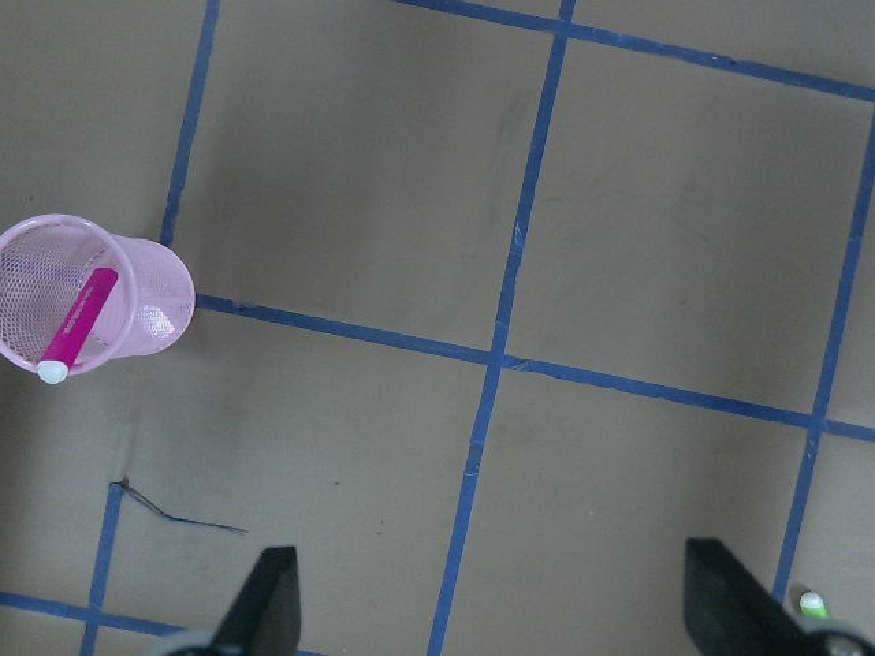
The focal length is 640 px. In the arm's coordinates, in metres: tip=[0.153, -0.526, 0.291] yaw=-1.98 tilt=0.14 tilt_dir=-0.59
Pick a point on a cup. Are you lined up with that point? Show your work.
Cup: pixel (137, 294)
Spot straight below the gripper: (451, 425)
Gap right in the picture ≈ -0.175 m
Gap up in the picture ≈ 0.089 m
Picture right, in the arm's axes = (cos(yaw), sin(yaw)) = (cos(-1.98), sin(-1.98)) = (-0.398, -0.917)
Picture up, in the arm's axes = (-sin(yaw), cos(yaw)) = (0.917, -0.398)
Move = gap right × picture right + gap up × picture up = -0.175 × (-0.398, -0.917) + 0.089 × (0.917, -0.398) = (0.151, 0.125) m
Goal = tip + move = (0.153, -0.526) + (0.151, 0.125) = (0.304, -0.401) m
Length of the move = √(0.151² + 0.125²) = 0.196 m
Lined up (within 0.02 m)? 0.196 ≥ 0.02, so no
